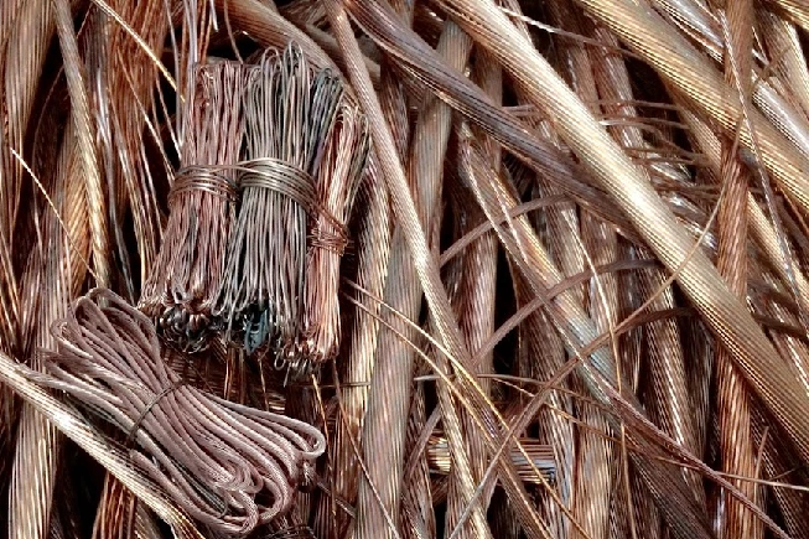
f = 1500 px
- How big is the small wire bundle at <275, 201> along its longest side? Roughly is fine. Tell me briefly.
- Looks like 20 cm.
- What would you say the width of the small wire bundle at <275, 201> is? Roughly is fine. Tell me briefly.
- Approximately 5 cm.
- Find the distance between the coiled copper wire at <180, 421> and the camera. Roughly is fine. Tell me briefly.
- Close to 95 cm.
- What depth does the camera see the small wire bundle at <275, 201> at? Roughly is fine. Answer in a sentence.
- Its depth is about 99 cm.
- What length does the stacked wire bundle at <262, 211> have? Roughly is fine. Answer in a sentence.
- I make the stacked wire bundle at <262, 211> about 20 cm.
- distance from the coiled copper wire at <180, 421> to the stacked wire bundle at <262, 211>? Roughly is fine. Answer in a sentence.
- My estimate is 15 cm.
